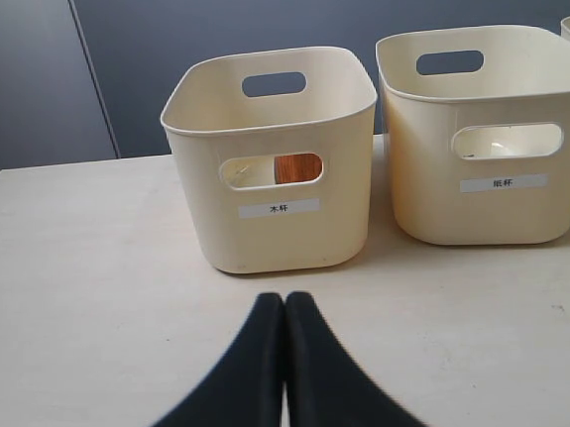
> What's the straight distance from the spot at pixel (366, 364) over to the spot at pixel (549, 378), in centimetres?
Straight line: 12.2 centimetres.
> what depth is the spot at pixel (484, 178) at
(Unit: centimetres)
That's 42.3 centimetres.
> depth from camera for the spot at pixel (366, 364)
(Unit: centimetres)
That's 37.2 centimetres.
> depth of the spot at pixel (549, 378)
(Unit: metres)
Looks like 0.339 metres.
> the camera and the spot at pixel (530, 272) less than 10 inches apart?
no
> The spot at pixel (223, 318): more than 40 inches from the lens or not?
no
